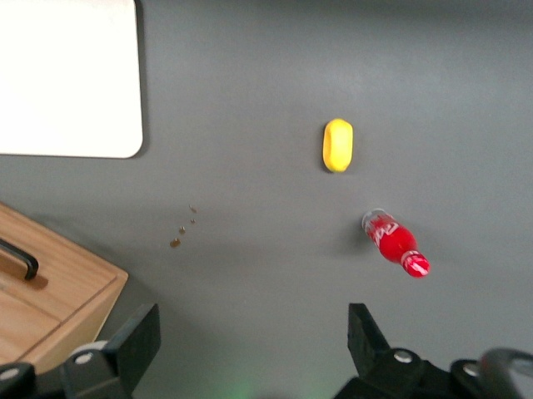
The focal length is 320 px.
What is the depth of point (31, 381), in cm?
9.3
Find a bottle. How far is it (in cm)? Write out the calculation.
Pixel: (395, 241)
Opposite edges: (384, 256), (409, 231)
Size in the image = sqrt((409 - 384)^2 + (256 - 231)^2) = 35 px
Physical size ≈ 5.0 cm
Depth = focal length * physical size / size in the image = 320 * 5.0 / 35 = 45.7 cm
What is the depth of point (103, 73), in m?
0.513
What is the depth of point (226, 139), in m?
0.534
